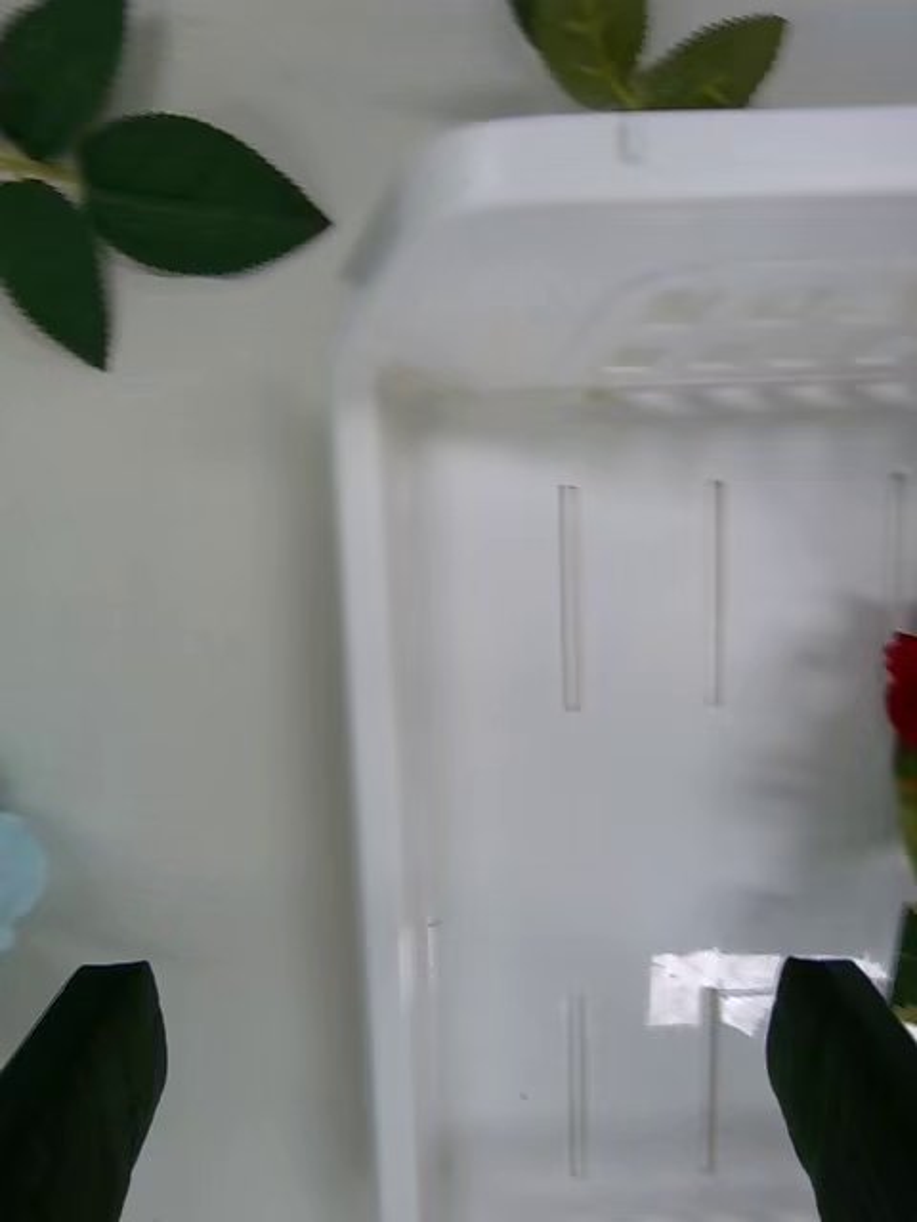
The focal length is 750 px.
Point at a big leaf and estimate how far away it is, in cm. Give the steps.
Location: (163, 193)
Edges: (141, 263), (240, 142)
Apparent span = sqrt((240 - 141)^2 + (263 - 142)^2) = 156 px
Physical span ≈ 4.9 cm
Depth = focal length * physical span / apparent span = 750 * 4.9 / 156 = 23.6 cm
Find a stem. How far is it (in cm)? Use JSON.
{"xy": [39, 172], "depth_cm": 23.2}
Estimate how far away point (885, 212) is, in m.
0.142
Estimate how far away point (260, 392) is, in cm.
24.6
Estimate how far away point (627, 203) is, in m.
0.138
